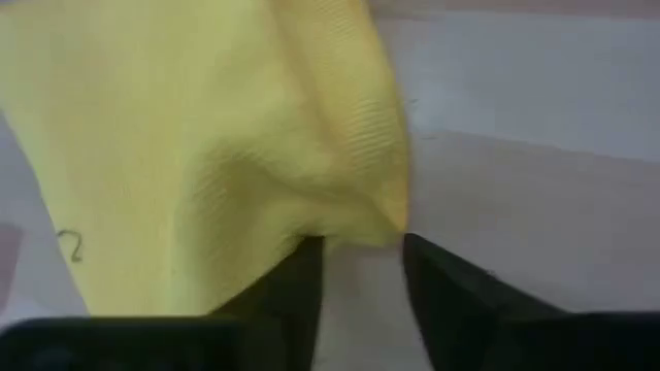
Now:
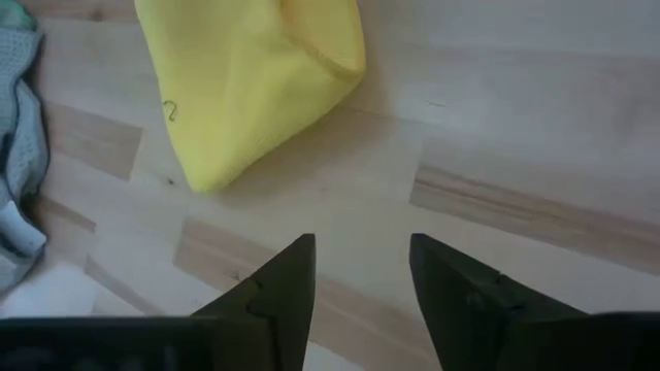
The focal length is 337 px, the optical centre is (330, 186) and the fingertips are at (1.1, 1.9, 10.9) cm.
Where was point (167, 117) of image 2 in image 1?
[68, 255]
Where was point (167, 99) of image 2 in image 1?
[64, 228]
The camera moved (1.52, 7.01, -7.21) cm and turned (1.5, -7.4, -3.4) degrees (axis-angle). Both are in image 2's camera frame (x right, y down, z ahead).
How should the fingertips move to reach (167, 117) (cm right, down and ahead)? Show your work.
In image 1: (68, 255)
Lens distortion: small
Without the rotation = (68, 255) rotated by (-1.5, 7.4, 3.4) degrees = (127, 245)
Parallax in y = 245 - 117 = 128 px
Pixels from centre = 245 - 186 = 59 px
Depth = (focal length · move down - pixels from centre · move ahead) / parallax = (337 · 7.01 - 59 · (-7.21)) / 128 = (2362.37 - (-425.39)) / 128 = 2787.76 / 128 = 21.8 cm
Right of the camera = (x - centre x) · depth / focal length = (167 - 330) · 21.8 / 337 = -10.5 cm
Down from the camera = (y - centre y) · depth / focal length = (117 - 186) · 21.8 / 337 = -4.5 cm
From the fingertips = (right, down, depth) - fingertips = (-10.5, -4.5, 21.8) - (1.1, 1.9, 10.9) = (-11.6, -6.4, 10.9) cm
Between the fingers? no
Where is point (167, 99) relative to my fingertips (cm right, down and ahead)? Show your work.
In image 1: (64, 228)
Lens distortion: small
Without the rotation = (64, 228) rotated by (-1.5, 7.4, 3.4) degrees = (126, 220)
Parallax in y = 220 - 99 = 121 px
Pixels from centre = 220 - 186 = 34 px
Depth = (focal length · move down - pixels from centre · move ahead) / parallax = (337 · 7.01 - 34 · (-7.21)) / 121 = (2362.37 - (-245.14)) / 121 = 2607.51 / 121 = 21.5 cm
Right of the camera = (x - centre x) · depth / focal length = (167 - 330) · 21.5 / 337 = -10.4 cm
Down from the camera = (y - centre y) · depth / focal length = (99 - 186) · 21.5 / 337 = -5.6 cm
From the fingertips = (right, down, depth) - fingertips = (-10.4, -5.6, 21.5) - (1.1, 1.9, 10.9) = (-11.5, -7.5, 10.6) cm
Between the fingers? no
